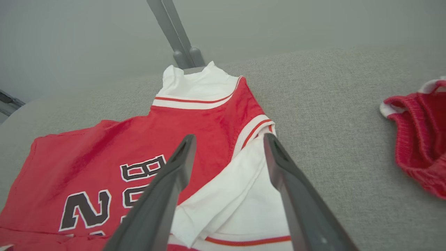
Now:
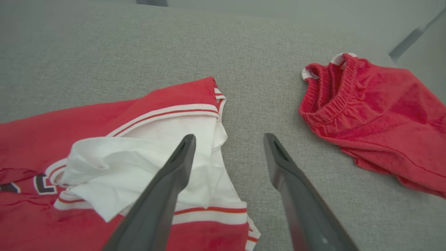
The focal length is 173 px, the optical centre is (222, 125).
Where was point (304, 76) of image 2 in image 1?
[384, 113]
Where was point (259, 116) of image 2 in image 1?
[344, 176]
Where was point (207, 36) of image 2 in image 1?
[254, 89]
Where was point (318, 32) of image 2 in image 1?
[378, 51]
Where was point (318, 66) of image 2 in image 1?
[404, 100]
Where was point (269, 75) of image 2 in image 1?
[339, 118]
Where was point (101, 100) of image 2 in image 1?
hidden
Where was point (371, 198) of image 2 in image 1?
out of view
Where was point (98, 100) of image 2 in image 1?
hidden
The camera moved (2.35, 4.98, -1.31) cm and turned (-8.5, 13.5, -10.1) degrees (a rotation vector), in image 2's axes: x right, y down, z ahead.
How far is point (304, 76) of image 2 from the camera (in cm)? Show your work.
Match in image 1: (384, 113)
Lens distortion: too large to triangulate
Estimated depth ≈ 23.3 cm
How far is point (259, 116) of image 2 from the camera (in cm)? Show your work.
Match in image 1: (344, 176)
Lens distortion: small
Corrected for the turn = (344, 176) rotated by (8.5, -13.5, 10.1) degrees = (281, 159)
Shift in y = 159 - 116 = 43 px
Pixels from centre = 159 - 125 = 34 px
Depth = (focal length * move down - pixels from centre * move ahead) / shift = (173 * 4.98 - 34 * (-1.31)) / 43 = (861.54 - (-44.54)) / 43 = 906.08 / 43 = 21.1 cm
